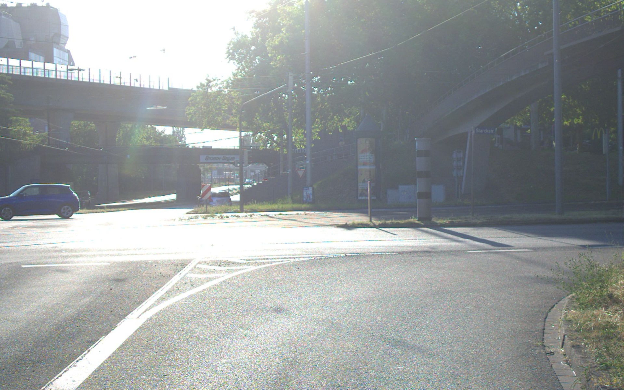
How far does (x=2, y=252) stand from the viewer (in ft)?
73.5

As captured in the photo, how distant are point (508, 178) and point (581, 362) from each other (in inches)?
2584

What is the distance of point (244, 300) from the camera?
13621 mm

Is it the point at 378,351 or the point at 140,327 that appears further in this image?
the point at 140,327

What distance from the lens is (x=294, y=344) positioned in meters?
10.3

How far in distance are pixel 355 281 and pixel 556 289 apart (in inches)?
112

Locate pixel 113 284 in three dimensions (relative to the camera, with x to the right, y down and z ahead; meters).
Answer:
(-2.80, 1.32, 15.87)

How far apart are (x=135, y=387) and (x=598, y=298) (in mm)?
6106

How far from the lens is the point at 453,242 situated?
25142mm

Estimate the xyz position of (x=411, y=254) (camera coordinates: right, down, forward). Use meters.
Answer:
(1.92, 1.20, 21.05)

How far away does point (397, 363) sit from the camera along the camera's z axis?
9152 mm

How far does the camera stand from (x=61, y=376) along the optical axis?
850cm

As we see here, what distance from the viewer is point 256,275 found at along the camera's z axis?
1689 cm

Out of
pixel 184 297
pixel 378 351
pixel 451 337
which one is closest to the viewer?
pixel 378 351

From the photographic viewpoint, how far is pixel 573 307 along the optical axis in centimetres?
1235

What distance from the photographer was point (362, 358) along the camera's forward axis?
9434 millimetres

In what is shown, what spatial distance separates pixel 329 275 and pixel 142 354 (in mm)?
7678

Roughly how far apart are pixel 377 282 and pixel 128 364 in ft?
24.5

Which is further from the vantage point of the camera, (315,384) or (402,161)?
(402,161)

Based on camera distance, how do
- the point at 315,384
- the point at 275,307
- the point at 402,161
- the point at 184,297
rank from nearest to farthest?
the point at 315,384 < the point at 275,307 < the point at 184,297 < the point at 402,161

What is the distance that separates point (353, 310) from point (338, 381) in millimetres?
4356

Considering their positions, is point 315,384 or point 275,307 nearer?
point 315,384

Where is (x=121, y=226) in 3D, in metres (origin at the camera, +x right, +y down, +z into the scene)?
(-5.50, 1.03, 32.58)
